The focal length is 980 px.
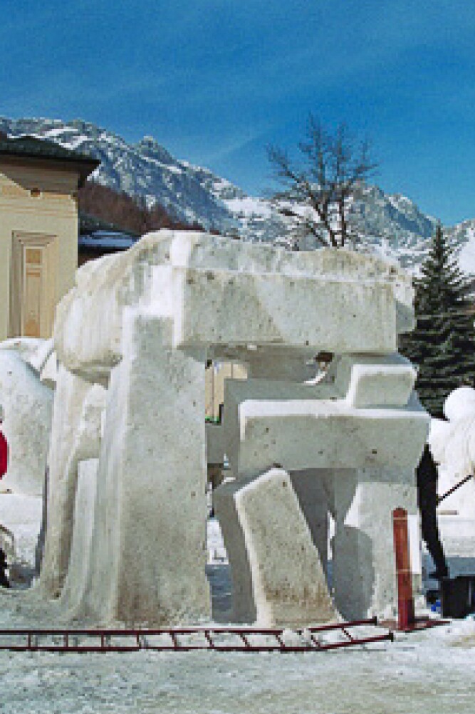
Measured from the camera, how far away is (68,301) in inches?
289

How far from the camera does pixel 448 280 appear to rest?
2966cm

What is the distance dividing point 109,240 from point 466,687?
90.6ft

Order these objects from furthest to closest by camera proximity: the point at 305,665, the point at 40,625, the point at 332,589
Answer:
the point at 332,589, the point at 40,625, the point at 305,665

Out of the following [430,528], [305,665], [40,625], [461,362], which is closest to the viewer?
[305,665]

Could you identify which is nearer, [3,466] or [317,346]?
[317,346]

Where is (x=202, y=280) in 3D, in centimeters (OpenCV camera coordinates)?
(-20, -44, 570)

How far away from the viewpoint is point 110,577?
553 centimetres

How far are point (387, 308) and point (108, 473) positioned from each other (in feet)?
6.67

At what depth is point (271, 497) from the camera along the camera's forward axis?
5.72 metres

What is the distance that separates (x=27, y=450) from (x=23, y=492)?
543mm

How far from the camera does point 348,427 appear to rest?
240 inches

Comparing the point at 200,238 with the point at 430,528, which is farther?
the point at 430,528

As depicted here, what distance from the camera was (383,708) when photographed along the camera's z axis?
13.2 ft

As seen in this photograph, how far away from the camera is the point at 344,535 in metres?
6.26

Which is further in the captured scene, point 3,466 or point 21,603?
point 3,466

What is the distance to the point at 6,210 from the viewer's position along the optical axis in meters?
28.9

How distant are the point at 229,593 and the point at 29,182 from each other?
78.5ft

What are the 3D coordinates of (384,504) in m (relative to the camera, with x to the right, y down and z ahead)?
(0.93, 0.94, 6.20)

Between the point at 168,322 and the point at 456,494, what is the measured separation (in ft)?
31.6

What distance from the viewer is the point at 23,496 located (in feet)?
40.9

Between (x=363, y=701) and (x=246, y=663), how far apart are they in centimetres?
81

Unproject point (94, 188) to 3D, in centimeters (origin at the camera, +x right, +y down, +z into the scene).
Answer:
(-1086, -1280, 7468)
